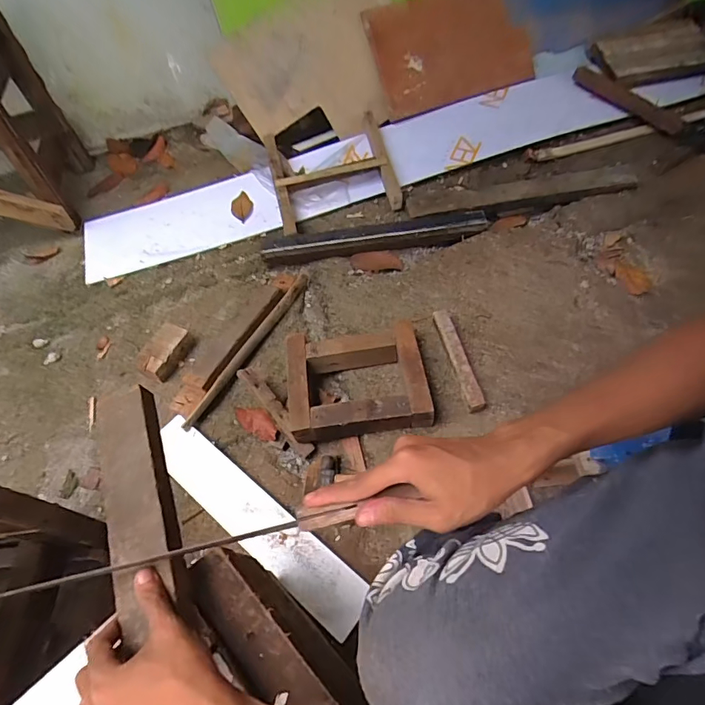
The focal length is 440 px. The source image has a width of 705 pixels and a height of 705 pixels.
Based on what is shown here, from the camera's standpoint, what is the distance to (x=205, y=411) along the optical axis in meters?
0.880

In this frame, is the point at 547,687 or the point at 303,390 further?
the point at 303,390

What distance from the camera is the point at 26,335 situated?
102.6 cm

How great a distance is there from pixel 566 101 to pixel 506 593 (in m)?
1.388

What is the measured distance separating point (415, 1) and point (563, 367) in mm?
969

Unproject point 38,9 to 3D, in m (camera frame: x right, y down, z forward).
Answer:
(-0.837, -0.912, 1.163)

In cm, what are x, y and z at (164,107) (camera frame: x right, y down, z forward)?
(-60.6, -79.2, 140.9)

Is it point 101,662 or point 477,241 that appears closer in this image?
point 101,662

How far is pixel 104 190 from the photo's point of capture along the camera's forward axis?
1.310 m

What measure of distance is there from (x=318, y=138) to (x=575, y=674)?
52.15 inches

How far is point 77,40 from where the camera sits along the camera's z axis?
1242mm

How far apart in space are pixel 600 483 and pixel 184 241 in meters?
1.101

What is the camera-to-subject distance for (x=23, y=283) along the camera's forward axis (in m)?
1.116

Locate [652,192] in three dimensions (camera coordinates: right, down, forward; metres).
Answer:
(0.726, -0.388, 1.058)

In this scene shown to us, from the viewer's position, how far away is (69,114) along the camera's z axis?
135.4 cm

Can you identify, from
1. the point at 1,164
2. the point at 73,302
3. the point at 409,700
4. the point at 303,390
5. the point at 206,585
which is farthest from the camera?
the point at 1,164

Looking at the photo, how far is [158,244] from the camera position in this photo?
1147 mm

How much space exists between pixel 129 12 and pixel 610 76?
4.366ft

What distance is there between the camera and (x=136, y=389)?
458 millimetres

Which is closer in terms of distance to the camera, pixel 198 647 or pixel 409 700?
pixel 409 700

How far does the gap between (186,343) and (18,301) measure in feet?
1.634

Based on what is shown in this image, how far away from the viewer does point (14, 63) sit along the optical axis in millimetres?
1096

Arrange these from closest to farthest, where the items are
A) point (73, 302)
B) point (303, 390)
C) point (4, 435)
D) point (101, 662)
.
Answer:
point (101, 662) → point (303, 390) → point (4, 435) → point (73, 302)
